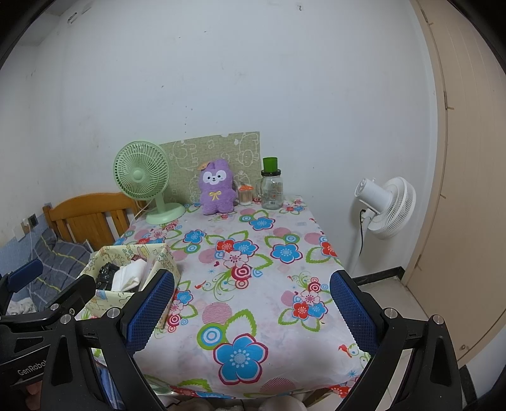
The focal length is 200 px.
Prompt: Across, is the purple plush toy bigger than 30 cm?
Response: no

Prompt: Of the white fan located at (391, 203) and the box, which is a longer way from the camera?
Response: white fan

